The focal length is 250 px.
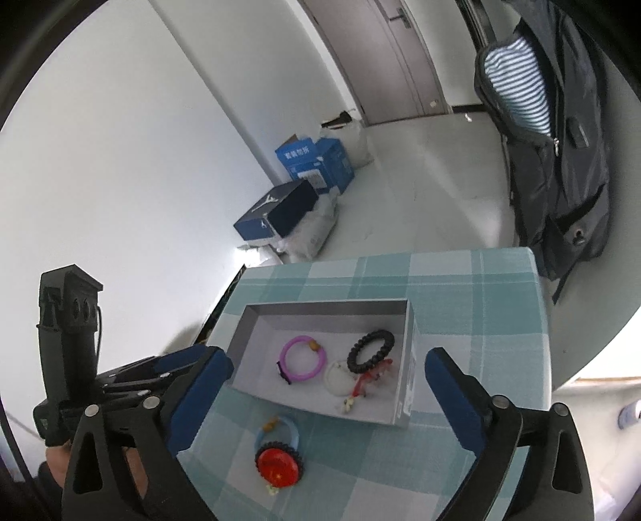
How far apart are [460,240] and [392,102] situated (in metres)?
1.785

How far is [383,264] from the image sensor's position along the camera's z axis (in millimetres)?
304

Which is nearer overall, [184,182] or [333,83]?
[184,182]

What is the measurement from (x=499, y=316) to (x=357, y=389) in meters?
0.152

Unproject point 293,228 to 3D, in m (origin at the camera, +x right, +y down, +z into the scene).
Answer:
(-0.149, -0.218, 1.059)

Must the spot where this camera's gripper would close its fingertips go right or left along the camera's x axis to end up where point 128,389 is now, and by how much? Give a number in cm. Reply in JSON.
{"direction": "left", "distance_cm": 12.6}

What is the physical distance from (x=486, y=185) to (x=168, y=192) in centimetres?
139.9

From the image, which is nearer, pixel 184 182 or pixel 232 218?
pixel 184 182

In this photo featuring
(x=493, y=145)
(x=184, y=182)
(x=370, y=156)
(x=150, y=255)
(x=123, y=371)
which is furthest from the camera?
(x=370, y=156)

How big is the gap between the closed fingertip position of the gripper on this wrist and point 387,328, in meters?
0.116

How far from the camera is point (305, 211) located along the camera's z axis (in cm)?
111.1

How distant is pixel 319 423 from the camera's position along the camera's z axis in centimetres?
21.1

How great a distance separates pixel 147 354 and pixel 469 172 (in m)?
1.709

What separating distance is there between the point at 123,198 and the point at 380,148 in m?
1.612

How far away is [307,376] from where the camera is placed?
9.27 inches

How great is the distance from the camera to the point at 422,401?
0.184m

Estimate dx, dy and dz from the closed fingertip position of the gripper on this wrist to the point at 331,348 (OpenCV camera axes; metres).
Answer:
(0.003, 0.038, 0.129)

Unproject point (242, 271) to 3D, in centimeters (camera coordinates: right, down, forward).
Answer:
(-41.6, -3.5, 116.4)

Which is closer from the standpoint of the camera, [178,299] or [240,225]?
[178,299]

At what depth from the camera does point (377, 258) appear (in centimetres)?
31.4

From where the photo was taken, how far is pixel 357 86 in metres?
1.787

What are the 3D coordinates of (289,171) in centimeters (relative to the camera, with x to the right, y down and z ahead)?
(-22.8, -63.0, 135.8)

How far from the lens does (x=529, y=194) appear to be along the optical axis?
260mm

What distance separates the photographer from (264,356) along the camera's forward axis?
0.931 ft

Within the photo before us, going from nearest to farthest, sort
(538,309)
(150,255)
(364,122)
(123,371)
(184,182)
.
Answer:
(123,371) < (538,309) < (150,255) < (184,182) < (364,122)

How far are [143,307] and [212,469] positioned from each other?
84.0 cm

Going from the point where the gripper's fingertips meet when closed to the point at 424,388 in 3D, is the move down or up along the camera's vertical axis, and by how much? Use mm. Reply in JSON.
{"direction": "down", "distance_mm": 61}
